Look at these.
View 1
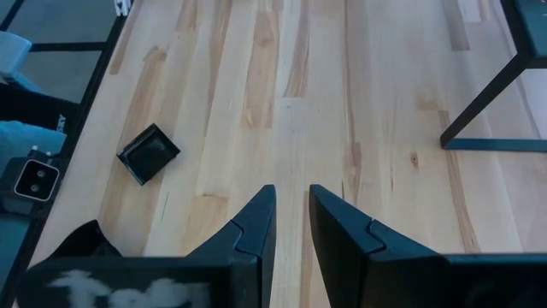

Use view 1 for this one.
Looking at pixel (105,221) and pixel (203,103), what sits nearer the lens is pixel (105,221).
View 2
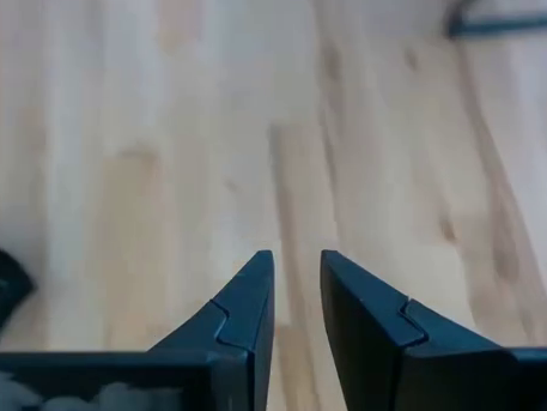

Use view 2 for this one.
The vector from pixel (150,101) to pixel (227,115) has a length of 6.5 cm.
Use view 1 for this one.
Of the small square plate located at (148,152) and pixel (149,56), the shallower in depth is the small square plate located at (148,152).
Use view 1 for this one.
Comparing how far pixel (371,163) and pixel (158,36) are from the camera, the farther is pixel (158,36).
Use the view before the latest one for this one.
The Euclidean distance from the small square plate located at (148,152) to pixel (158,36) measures 21.6 cm.
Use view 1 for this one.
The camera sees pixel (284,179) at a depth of 33.1 cm.
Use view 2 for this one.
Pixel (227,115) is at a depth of 31.3 cm.
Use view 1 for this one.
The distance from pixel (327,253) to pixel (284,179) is 24.7 cm.
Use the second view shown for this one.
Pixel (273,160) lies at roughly 30.6 cm from the camera.
